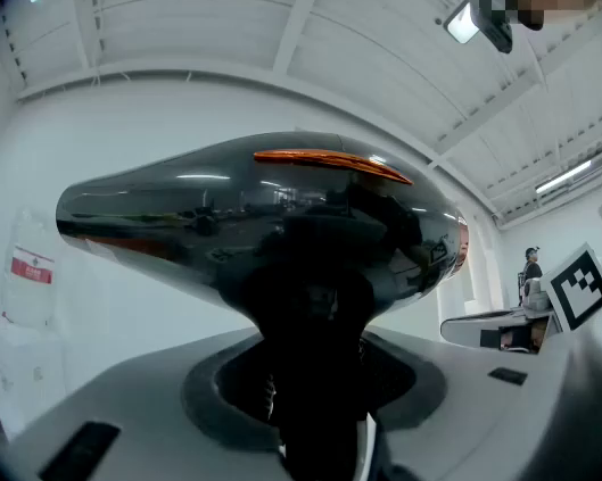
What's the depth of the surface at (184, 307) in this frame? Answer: 574 millimetres
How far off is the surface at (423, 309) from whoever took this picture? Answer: 1209 millimetres
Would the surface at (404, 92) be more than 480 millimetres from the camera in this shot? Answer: Yes
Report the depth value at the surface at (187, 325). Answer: 555 millimetres
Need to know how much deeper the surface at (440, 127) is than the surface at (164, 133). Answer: 625 millimetres
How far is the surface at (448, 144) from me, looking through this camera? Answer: 1454 millimetres
